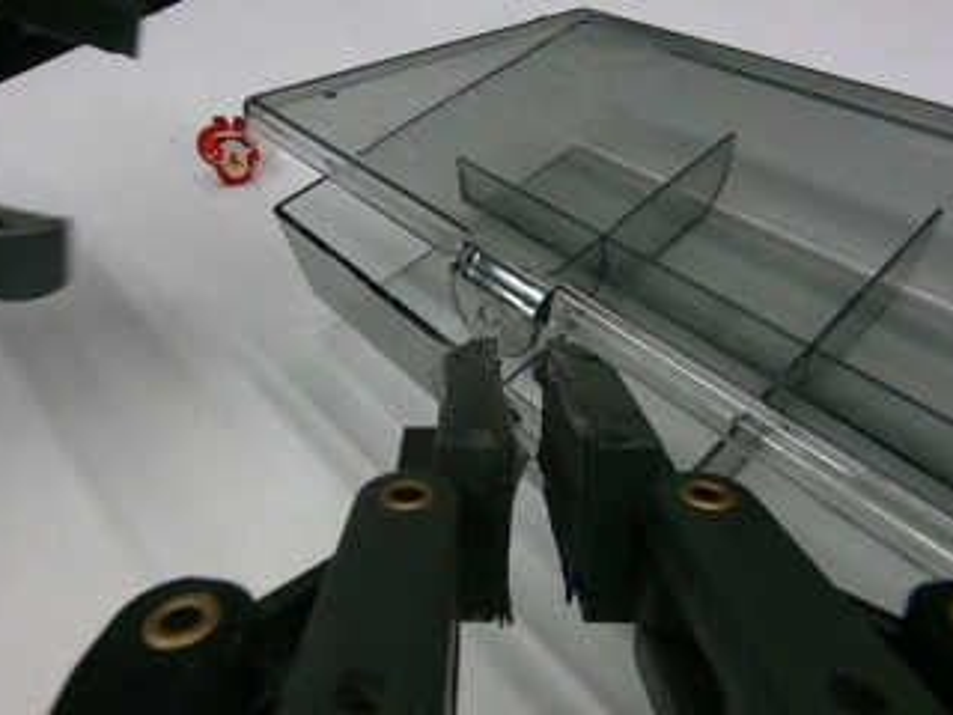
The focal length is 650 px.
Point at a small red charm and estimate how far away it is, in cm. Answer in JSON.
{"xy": [224, 144], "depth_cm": 25.6}
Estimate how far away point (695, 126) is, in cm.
20.5
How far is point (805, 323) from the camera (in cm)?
17.7
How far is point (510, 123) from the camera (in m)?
0.21
